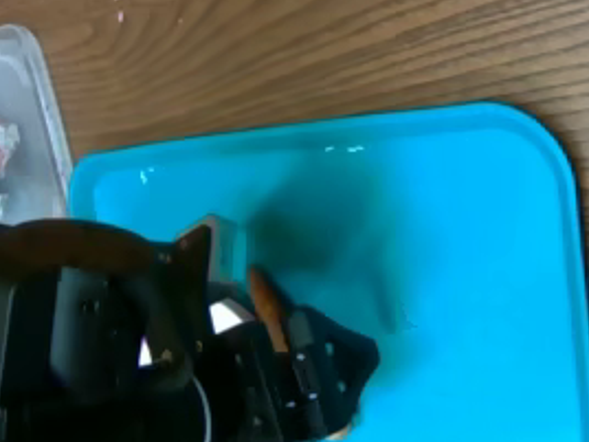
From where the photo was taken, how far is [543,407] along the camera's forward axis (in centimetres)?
38.1

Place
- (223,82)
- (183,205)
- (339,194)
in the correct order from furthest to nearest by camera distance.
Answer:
(183,205) → (223,82) → (339,194)

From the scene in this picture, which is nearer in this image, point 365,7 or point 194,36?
point 365,7

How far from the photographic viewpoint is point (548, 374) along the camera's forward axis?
0.38 meters

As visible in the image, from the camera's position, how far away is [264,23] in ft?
1.47

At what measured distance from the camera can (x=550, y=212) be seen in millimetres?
354

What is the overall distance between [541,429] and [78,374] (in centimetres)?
25.1

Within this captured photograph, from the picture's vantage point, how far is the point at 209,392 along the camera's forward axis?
350 millimetres

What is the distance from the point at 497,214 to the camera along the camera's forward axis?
37.3 cm

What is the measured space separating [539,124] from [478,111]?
3.3cm

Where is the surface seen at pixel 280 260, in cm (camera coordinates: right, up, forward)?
(-0.8, -2.7, 48.2)

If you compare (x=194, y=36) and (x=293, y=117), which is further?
(x=194, y=36)

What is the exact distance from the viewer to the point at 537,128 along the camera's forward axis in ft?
1.10

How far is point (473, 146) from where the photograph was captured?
1.223 ft

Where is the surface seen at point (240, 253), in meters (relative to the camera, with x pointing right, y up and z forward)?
(-0.035, -0.023, 0.505)

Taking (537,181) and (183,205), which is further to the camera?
(183,205)

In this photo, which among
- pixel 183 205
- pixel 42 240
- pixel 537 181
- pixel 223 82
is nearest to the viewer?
pixel 42 240

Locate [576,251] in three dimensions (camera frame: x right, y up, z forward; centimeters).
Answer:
(14.0, -1.5, 33.9)

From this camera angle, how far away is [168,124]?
523 mm

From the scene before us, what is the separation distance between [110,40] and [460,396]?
1.153ft

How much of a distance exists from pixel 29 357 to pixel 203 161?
10.00 inches

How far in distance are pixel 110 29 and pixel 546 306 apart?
1.193 feet

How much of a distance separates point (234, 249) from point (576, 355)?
245 mm
